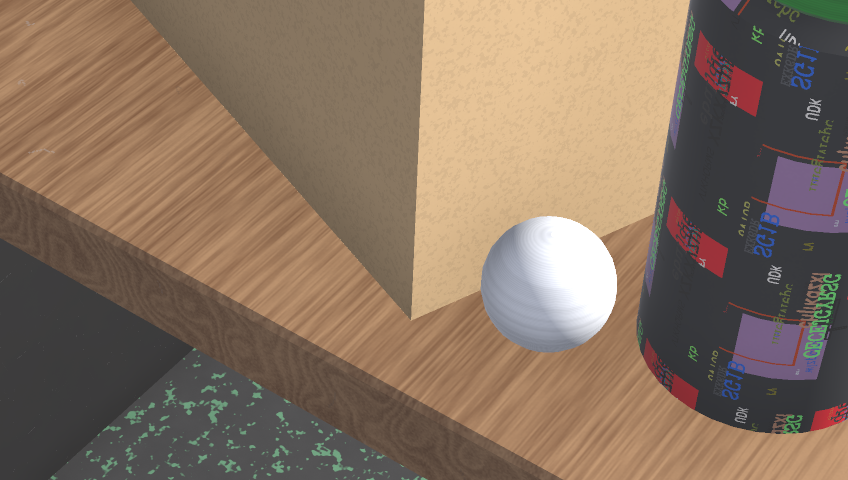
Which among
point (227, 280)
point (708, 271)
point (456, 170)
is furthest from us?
point (227, 280)

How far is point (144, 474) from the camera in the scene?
1.46 meters

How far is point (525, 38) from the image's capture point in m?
0.46

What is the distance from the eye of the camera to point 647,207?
0.54 meters

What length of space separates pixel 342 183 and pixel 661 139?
0.311 ft

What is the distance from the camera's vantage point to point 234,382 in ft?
5.03

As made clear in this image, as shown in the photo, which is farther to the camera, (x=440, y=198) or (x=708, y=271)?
(x=440, y=198)

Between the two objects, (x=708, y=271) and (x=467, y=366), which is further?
(x=467, y=366)

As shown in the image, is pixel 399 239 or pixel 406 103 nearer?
pixel 406 103

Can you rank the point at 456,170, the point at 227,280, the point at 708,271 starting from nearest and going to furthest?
1. the point at 708,271
2. the point at 456,170
3. the point at 227,280

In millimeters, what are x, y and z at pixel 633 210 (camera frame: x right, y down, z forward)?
(63, -9, 540)

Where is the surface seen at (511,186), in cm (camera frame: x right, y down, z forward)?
(2.4, -1.5, 49.9)

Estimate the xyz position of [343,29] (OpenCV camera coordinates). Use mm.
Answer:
(-22, -57, 480)

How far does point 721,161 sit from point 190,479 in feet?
3.54

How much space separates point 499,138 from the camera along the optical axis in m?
0.48

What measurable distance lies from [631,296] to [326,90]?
10.7cm

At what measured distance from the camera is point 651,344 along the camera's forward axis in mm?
487

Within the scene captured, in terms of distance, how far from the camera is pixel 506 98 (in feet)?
1.56

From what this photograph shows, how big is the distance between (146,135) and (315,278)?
84 millimetres

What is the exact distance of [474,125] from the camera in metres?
0.47

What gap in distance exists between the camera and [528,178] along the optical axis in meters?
0.50

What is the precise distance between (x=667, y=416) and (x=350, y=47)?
5.20 inches

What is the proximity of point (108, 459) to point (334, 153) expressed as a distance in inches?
39.38
